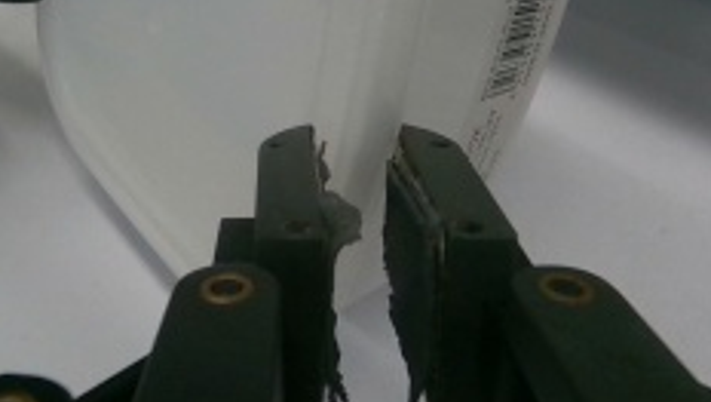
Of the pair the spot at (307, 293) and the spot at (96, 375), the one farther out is the spot at (96, 375).
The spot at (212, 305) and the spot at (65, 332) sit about 15.8 centimetres from each other.
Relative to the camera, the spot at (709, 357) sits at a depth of 15.7 centimetres.
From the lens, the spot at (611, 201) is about 17.7 centimetres away.
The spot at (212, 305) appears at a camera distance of 6.7 centimetres.
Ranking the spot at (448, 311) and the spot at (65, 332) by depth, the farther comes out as the spot at (65, 332).
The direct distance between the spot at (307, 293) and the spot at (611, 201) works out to 12.3 centimetres.
